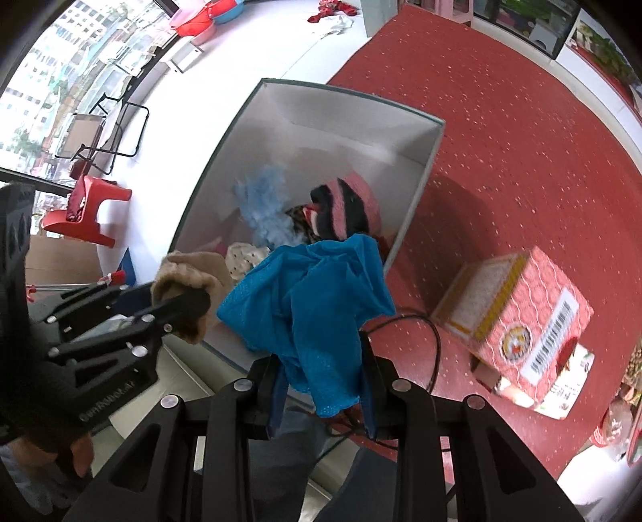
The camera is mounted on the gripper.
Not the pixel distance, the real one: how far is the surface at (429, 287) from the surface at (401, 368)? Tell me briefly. Just about 3.9 inches.
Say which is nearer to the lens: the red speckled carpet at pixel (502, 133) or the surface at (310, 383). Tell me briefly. The surface at (310, 383) is in front.
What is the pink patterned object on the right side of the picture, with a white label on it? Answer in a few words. A cardboard box
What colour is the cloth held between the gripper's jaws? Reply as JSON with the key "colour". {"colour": "blue"}
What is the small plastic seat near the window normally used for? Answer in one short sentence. It is normally used for sitting on.
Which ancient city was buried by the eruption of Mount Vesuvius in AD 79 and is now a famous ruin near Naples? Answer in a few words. Pompeii
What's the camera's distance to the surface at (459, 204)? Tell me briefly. Estimated at 9.8 inches.
